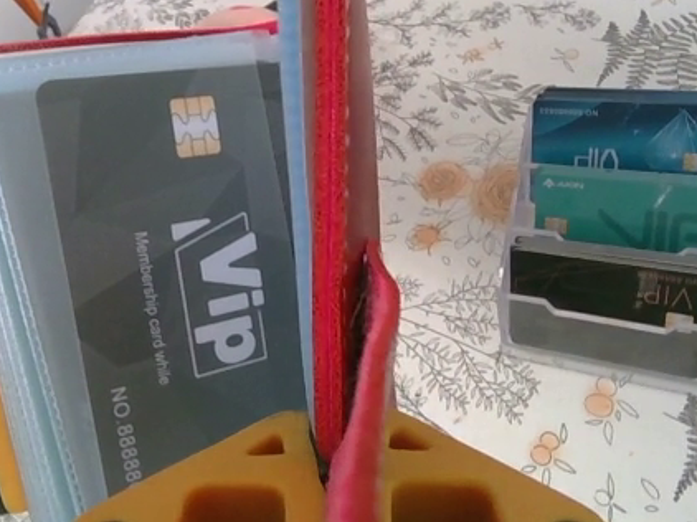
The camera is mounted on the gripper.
Prompt: Could the gripper sweep through the whole right half of the photo and hit the grey vip card at pixel (161, 157)?
Response: no

Prompt: Moving sideways, through which edge could the grey vip card at pixel (161, 157) leave the frame only after the longer trip: left or right?
Response: right

